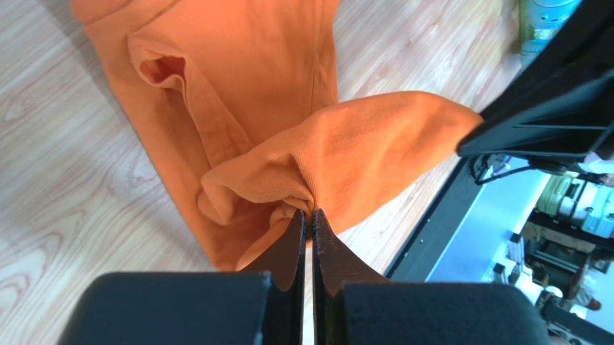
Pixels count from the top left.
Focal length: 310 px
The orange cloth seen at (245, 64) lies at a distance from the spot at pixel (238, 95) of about 2 centimeters.
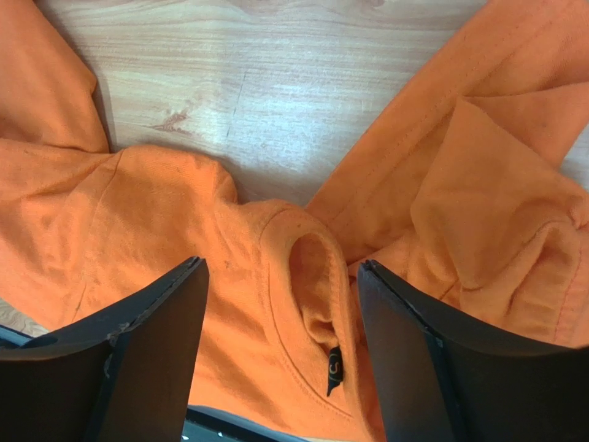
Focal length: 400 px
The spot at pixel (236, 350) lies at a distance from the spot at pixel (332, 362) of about 6 centimeters.
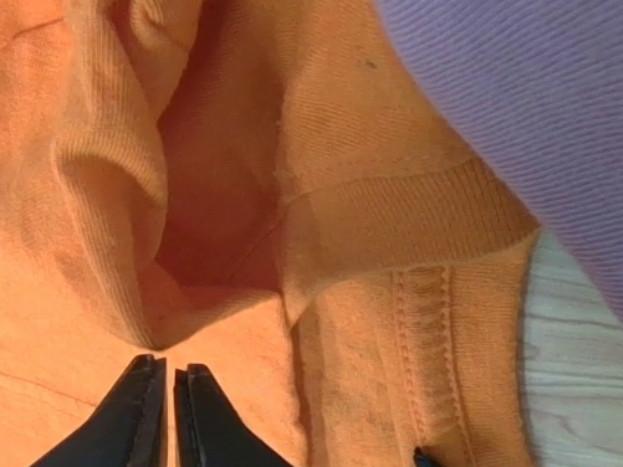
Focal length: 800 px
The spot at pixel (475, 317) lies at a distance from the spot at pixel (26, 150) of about 10 centimeters.
